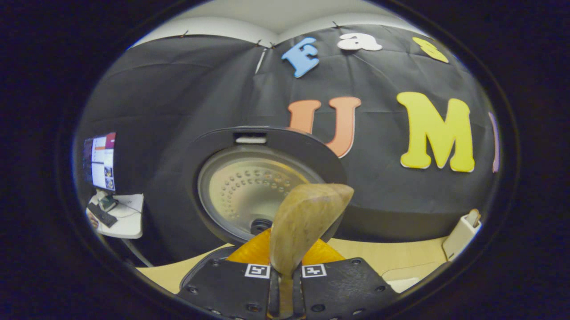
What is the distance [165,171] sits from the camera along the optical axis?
26.46 inches

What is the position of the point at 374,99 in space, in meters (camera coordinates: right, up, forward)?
(0.361, 0.327, 0.415)

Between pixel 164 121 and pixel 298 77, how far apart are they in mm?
803

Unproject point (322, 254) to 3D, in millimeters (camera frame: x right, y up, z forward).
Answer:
(29, -66, 87)

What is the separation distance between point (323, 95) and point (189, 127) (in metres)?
0.74

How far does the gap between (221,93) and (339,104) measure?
723 mm

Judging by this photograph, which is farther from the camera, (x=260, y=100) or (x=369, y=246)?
(x=260, y=100)

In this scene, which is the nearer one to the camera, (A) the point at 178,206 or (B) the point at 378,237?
(B) the point at 378,237

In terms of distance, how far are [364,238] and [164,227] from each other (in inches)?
45.54

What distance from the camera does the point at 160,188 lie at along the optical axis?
0.68m

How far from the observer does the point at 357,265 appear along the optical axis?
61 mm

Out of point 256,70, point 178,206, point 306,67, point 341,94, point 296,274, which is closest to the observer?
point 296,274

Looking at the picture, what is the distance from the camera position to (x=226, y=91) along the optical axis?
2.523ft

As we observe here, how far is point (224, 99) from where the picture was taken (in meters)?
0.77

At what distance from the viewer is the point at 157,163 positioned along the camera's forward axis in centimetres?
65.1

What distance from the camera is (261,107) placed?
77.9 cm

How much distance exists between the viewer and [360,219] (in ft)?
1.60
